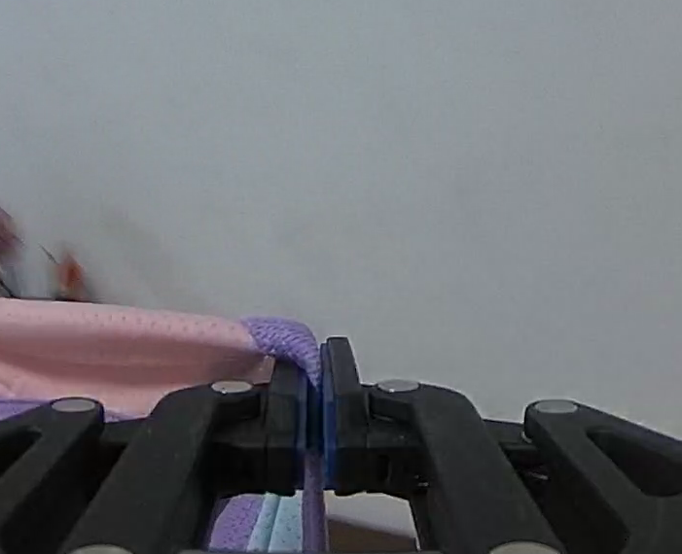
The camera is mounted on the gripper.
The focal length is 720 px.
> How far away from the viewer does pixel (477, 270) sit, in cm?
64.6
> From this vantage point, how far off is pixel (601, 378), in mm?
612
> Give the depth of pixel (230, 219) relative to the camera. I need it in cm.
78.1
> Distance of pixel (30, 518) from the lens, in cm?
6.8
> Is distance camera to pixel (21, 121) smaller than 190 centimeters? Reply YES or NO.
YES
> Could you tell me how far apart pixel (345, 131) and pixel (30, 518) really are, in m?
0.630
